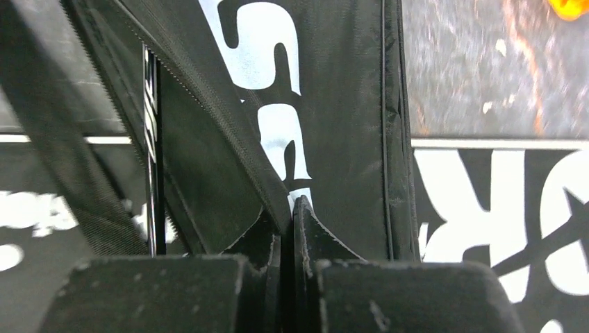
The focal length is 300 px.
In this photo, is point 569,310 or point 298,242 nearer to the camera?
point 298,242

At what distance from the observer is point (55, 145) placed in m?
0.135

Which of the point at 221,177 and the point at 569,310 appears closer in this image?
the point at 221,177

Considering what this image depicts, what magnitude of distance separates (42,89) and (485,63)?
0.878 feet

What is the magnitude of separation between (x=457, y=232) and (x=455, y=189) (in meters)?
0.027

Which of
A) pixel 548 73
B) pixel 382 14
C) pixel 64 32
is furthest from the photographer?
pixel 548 73

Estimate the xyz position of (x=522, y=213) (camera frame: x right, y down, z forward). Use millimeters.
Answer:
(156, 31, 202)

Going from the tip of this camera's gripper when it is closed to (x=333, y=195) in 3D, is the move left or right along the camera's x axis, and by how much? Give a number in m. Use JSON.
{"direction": "right", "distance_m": 0.024}

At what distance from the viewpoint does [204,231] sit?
0.150 metres

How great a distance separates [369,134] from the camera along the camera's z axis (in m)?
0.176

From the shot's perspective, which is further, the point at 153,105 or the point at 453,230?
the point at 453,230

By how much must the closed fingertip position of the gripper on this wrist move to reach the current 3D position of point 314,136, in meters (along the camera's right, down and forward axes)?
(0.014, -0.034, 0.015)

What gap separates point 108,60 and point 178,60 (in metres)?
0.056

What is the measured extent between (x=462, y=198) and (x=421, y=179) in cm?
3.2

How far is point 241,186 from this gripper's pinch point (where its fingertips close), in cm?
2.6

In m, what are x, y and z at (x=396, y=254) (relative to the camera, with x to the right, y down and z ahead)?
(0.060, 0.050, 0.172)

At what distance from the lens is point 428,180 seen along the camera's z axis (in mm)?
187

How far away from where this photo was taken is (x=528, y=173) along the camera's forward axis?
205 millimetres

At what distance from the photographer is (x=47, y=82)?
0.467 ft

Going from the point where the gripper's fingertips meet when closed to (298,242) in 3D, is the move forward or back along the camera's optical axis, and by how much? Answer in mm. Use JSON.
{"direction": "back", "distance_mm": 62}

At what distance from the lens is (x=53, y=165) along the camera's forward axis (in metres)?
0.133

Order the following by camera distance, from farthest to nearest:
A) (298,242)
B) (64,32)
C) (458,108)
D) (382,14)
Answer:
(458,108) → (382,14) → (64,32) → (298,242)

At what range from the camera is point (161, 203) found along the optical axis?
0.134 meters

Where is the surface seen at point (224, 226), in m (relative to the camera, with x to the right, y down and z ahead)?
(-0.034, 0.030, 0.151)

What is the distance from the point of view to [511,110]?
216mm

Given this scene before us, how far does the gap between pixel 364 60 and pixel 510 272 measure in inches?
6.71

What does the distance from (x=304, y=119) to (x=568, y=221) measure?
0.205 meters
